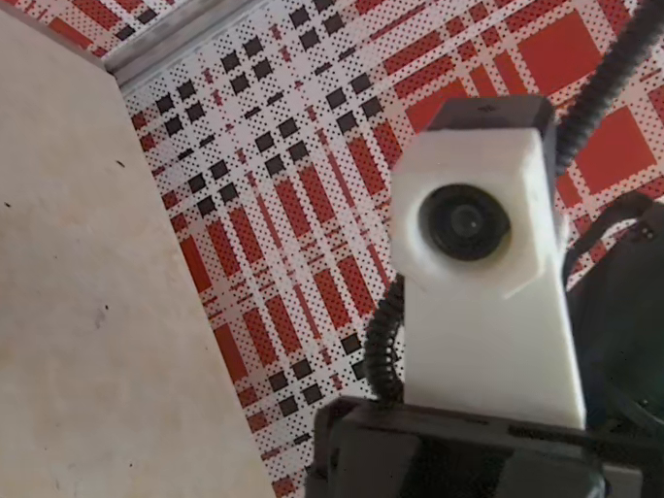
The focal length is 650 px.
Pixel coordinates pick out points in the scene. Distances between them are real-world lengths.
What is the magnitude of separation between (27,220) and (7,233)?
0.107 ft

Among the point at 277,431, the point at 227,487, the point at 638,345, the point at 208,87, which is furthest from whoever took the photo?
the point at 208,87

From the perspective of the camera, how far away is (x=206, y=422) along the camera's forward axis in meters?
0.640

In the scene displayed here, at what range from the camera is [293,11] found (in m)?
0.822

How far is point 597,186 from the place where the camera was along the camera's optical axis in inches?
27.91

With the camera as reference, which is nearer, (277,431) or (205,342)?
(205,342)

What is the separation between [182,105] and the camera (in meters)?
0.853

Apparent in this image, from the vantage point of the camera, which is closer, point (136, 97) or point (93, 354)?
point (93, 354)

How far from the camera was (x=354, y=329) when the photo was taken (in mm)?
766

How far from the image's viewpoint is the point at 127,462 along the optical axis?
501 mm

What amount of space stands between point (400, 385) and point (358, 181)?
58.9 centimetres

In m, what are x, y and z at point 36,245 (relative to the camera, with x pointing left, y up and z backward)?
(0.233, 0.001, -0.523)

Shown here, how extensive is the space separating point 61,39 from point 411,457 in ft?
2.394

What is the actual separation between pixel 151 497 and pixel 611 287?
408 millimetres

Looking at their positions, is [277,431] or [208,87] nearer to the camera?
[277,431]

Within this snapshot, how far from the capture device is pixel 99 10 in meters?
0.769

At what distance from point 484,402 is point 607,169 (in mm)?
596

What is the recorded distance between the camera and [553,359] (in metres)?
0.167

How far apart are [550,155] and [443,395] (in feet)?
0.228

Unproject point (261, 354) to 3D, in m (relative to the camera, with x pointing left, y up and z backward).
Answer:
(0.084, -0.123, -0.795)

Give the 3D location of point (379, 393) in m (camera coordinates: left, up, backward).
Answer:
(-0.015, -0.043, -0.205)

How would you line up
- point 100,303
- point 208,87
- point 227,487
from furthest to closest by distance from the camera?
1. point 208,87
2. point 227,487
3. point 100,303

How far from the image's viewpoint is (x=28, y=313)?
0.478m
